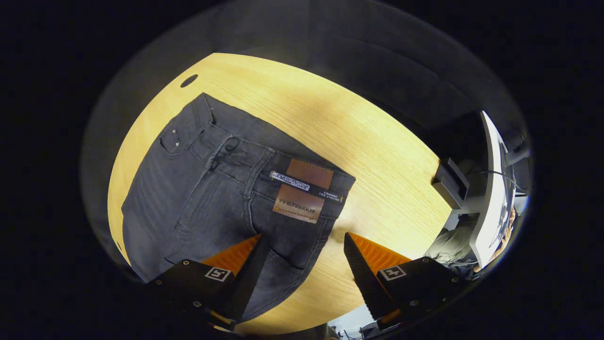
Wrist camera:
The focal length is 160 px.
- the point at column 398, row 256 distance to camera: 3.2 in
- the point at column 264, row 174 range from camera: 5.9 in
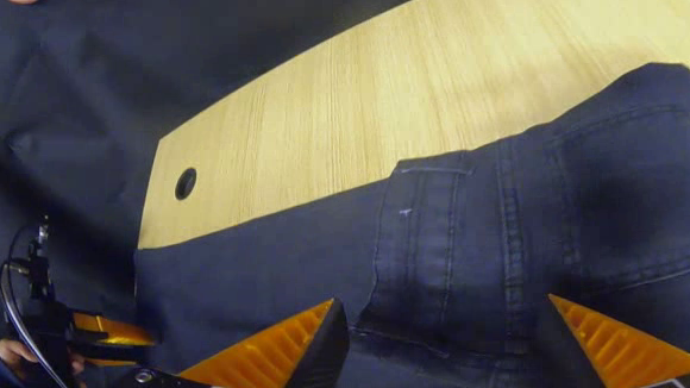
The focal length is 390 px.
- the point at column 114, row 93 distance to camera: 19.7 in
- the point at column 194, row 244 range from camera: 15.9 in
